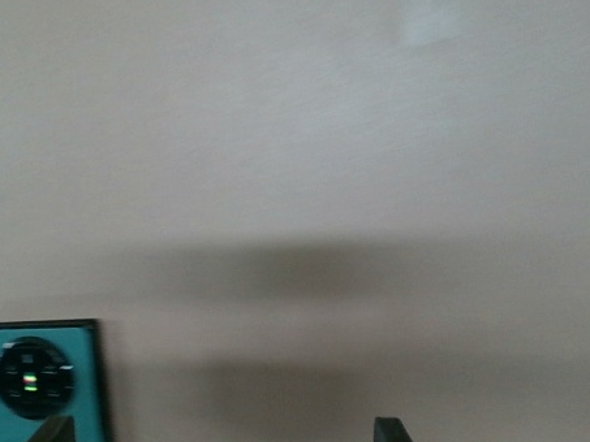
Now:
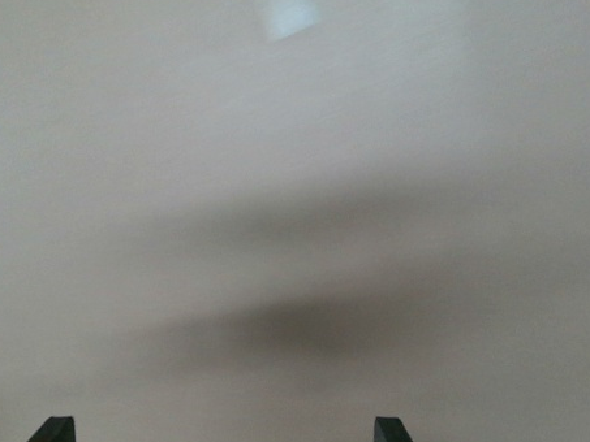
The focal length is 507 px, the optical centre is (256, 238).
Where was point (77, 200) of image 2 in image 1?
[139, 187]
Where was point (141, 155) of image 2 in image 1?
[229, 147]
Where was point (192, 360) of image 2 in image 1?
[235, 404]
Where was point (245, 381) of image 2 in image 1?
[295, 441]
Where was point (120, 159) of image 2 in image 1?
[203, 147]
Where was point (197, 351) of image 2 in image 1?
[244, 394]
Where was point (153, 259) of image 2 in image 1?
[215, 273]
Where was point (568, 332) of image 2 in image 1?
out of view
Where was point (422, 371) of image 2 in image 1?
out of view
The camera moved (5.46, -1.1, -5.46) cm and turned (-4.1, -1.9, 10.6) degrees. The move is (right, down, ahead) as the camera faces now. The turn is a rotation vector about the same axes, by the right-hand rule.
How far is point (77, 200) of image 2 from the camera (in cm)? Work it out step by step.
In image 1: (139, 187)
Lens distortion: small
With the camera's turn undone = (139, 187) rotated by (4.1, 1.9, -10.6) degrees = (145, 172)
Disparity in x = 145 - 77 = 68 px
Pixels from centre = 145 - 256 = -111 px
Depth = (focal length * move right - pixels from centre * move ahead) / disparity = (507 * 5.46 - (-111) * (-5.46)) / 68 = (2768.22 - 606.06) / 68 = 2162.16 / 68 = 31.8 cm
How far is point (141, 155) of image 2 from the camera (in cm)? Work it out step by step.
In image 1: (229, 147)
Lens distortion: small
With the camera's turn undone = (229, 147) rotated by (4.1, 1.9, -10.6) degrees = (226, 114)
Disparity in x = 226 - 141 = 85 px
Pixels from centre = 226 - 256 = -30 px
Depth = (focal length * move right - pixels from centre * move ahead) / disparity = (507 * 5.46 - (-30) * (-5.46)) / 85 = (2768.22 - 163.8) / 85 = 2604.42 / 85 = 30.6 cm
